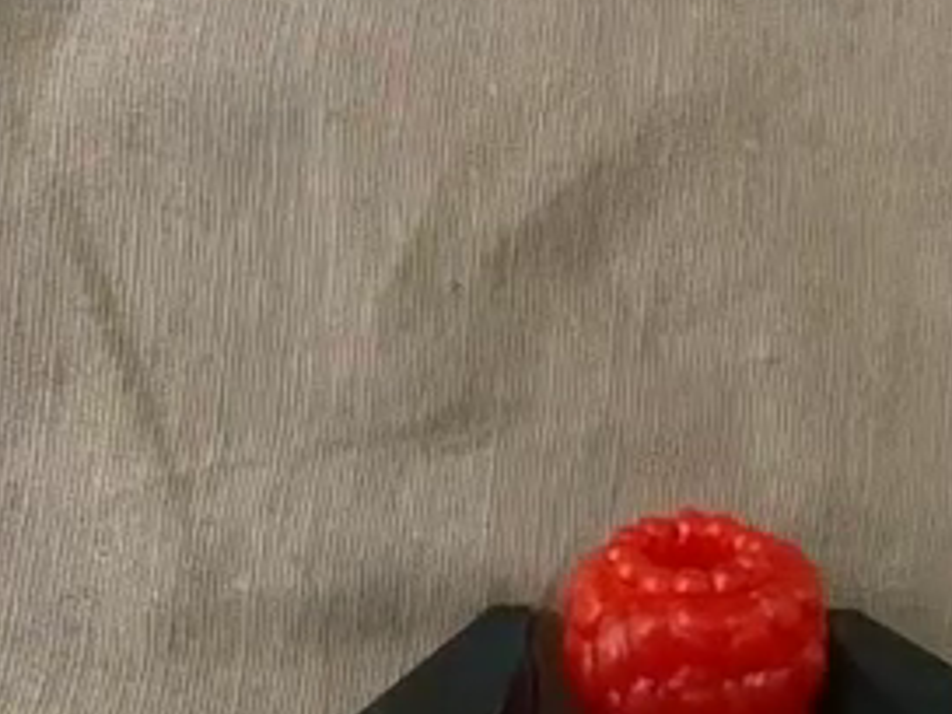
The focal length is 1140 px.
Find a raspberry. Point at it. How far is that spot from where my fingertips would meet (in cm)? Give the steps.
Where the fingertips would meet: pixel (689, 670), depth ~ 11.0 cm
Raspberry: pixel (691, 600), depth ~ 9.5 cm
Forward = object depth - fingertip depth = 9.5 - 11.0 = -1.5 cm
Right of the fingertips ~ -0.1 cm
Down from the fingertips ~ -0.8 cm
Straight-line distance = sqrt(forward**2 + right**2 + down**2) = sqrt((-1.5)**2 + (-0.1)**2 + (-0.8)**2) = 1.7 cm
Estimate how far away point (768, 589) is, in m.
0.097
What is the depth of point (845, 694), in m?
0.094
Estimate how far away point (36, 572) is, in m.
0.100
